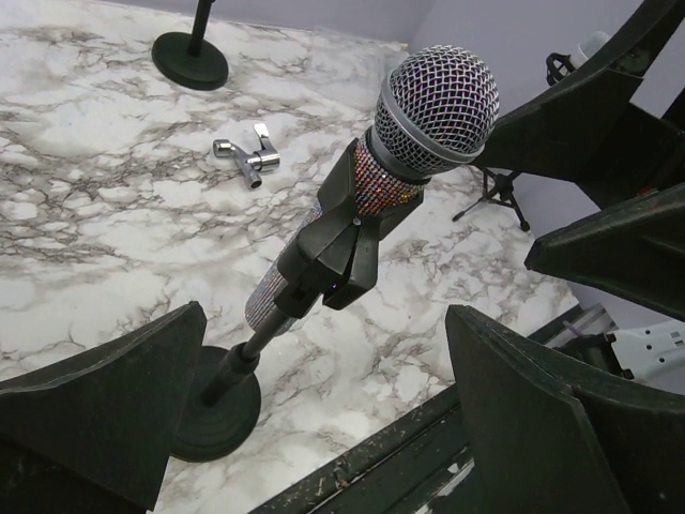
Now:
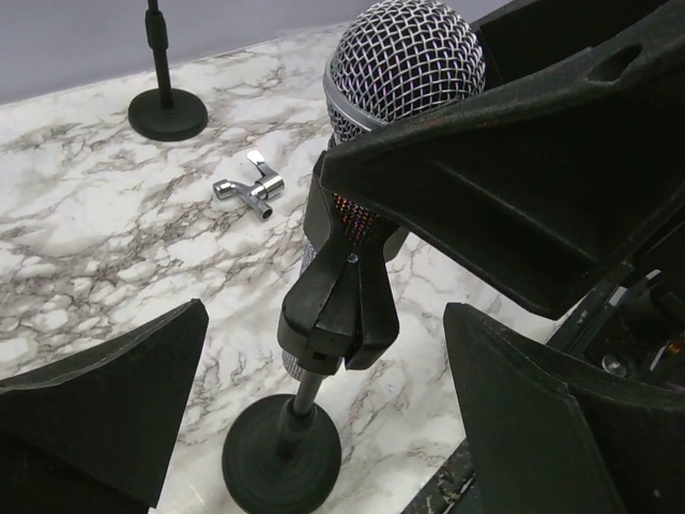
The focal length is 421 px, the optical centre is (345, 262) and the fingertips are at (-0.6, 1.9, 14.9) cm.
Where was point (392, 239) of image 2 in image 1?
[387, 221]
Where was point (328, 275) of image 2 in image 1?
[337, 226]
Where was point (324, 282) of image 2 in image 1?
[332, 230]
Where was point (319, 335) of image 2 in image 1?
[314, 269]
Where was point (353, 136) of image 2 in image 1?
[390, 131]
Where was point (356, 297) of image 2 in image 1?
[351, 250]
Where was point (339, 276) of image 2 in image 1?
[344, 230]
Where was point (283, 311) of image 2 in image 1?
[295, 240]
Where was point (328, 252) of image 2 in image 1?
[340, 210]
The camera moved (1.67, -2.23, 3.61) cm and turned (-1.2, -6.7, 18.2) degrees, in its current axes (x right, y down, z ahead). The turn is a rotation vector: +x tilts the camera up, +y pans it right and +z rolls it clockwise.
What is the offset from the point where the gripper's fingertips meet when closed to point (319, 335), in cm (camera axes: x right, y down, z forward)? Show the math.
In image 1: (314, 269)
Lens distortion: small
Without the rotation = (314, 269) rotated by (1.2, 6.7, -18.2) degrees = (365, 262)
Parallax in y = 262 − 335 = -73 px
Pixels from centre = 262 − 262 = 0 px
Depth = (focal length × move down − pixels from centre × move ahead) ÷ parallax = (421 × (-2.23) − 0 × 3.61) ÷ (-73) = (-938.83 − 0) ÷ (-73) = -938.83 ÷ (-73) = 12.9 cm
Right of the camera = (x − centre x) × depth ÷ focal length = (319 − 345) × 12.9 ÷ 421 = -0.8 cm
Down from the camera = (y − centre y) × depth ÷ focal length = (335 − 262) × 12.9 ÷ 421 = 2.2 cm
Offset = (right, down, depth) − fingertips = (-0.8, 2.2, 12.9) − (-0.6, 1.9, 14.9) = (-0.2, 0.3, -2.0) cm
Is that point where the fingertips would close? maybe
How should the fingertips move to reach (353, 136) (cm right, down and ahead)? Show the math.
In image 1: (390, 131)
Lens distortion: small
Without the rotation = (390, 131) rotated by (1.2, 6.7, -18.2) degrees = (394, 104)
Parallax in x = 394 − 353 = 41 px
Pixels from centre = 394 − 345 = 49 px
Depth = (focal length × move right − pixels from centre × move ahead) ÷ parallax = (421 × 1.67 − 49 × 3.61) ÷ 41 = (703.07 − 176.89) ÷ 41 = 526.18 ÷ 41 = 12.8 cm
Right of the camera = (x − centre x) × depth ÷ focal length = (353 − 345) × 12.8 ÷ 421 = 0.2 cm
Down from the camera = (y − centre y) × depth ÷ focal length = (136 − 262) × 12.8 ÷ 421 = -3.8 cm
Offset = (right, down, depth) − fingertips = (0.2, -3.8, 12.8) − (-0.6, 1.9, 14.9) = (0.8, -5.7, -2.1) cm
Is that point where the fingertips would close? no
